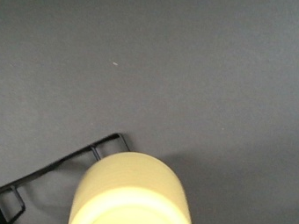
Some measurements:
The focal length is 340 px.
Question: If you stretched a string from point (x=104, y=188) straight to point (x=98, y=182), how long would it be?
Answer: 1.5 centimetres.

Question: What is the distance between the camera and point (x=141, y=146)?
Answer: 29.5 centimetres.

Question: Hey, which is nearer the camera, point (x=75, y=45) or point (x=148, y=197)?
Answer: Point (x=148, y=197).

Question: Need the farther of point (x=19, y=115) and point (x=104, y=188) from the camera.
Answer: Point (x=19, y=115).

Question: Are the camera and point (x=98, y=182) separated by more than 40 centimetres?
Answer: No.

